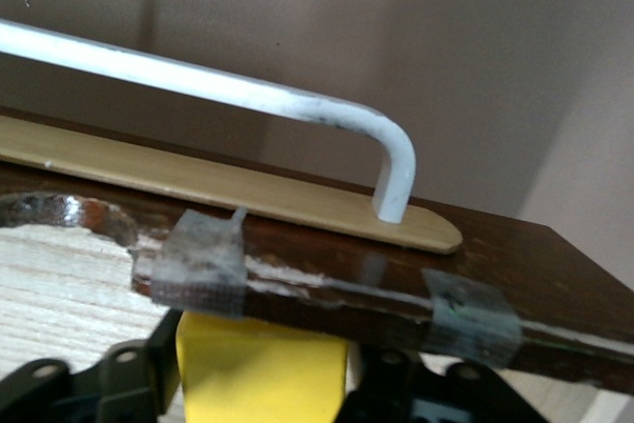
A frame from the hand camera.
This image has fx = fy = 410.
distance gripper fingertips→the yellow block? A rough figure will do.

5 cm

